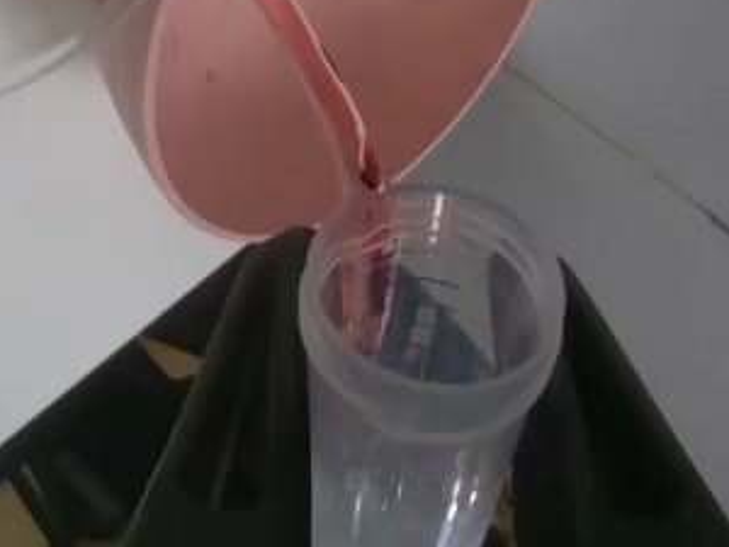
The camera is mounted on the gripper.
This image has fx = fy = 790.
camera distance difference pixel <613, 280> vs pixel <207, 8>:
18.1cm
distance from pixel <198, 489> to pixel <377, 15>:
23.3cm
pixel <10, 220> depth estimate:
27.0cm
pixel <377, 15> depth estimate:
28.3cm
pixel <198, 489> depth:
8.0cm
